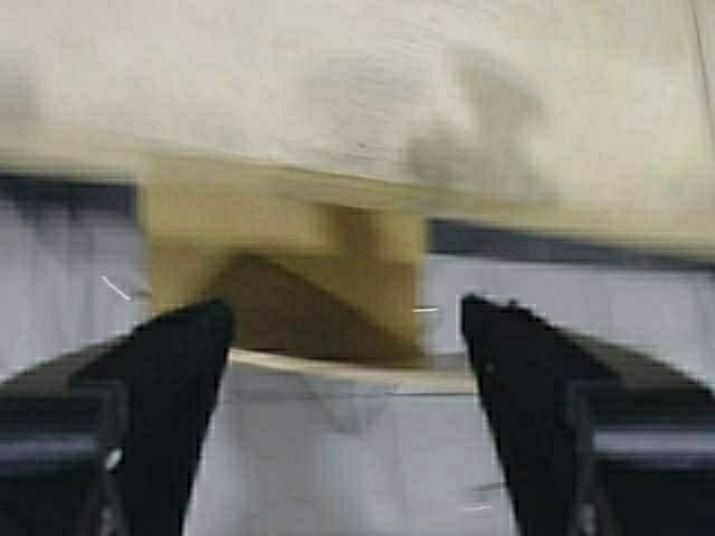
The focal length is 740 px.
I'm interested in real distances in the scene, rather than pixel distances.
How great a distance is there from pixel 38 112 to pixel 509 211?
15.90 inches

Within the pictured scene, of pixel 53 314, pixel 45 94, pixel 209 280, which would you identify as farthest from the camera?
pixel 53 314

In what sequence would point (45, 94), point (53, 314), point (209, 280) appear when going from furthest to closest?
point (53, 314) > point (209, 280) > point (45, 94)

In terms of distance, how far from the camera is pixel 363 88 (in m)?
0.663

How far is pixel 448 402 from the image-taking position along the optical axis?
1.411 m

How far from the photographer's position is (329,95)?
2.122 feet

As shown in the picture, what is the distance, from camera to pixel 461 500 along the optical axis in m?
1.362

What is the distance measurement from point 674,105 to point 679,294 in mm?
991

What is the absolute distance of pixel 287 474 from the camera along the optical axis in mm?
1257

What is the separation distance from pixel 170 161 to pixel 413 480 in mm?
904

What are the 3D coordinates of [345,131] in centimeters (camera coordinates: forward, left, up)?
(64.0, 1.1, 13.5)

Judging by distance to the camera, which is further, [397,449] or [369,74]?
[397,449]

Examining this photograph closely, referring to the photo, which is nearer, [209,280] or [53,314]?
[209,280]

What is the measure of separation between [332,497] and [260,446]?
0.152 metres

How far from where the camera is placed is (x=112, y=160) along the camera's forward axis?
581 mm

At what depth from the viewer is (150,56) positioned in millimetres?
603

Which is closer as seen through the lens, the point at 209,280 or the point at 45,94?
the point at 45,94

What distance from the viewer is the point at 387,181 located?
639 mm

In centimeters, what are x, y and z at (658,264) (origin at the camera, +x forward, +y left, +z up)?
(171.2, -68.6, 5.6)

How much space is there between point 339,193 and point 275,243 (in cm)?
33.2

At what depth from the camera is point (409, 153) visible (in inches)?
25.90

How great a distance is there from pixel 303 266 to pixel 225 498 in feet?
1.580

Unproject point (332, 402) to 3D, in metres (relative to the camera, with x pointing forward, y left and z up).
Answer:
(1.323, 0.047, -0.202)
